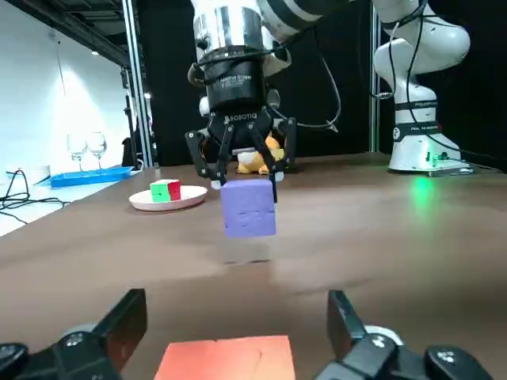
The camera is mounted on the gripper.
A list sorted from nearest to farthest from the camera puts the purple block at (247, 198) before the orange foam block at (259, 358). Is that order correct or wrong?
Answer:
wrong
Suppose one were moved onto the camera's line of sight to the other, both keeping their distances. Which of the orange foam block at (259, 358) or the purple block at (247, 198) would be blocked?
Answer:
the purple block
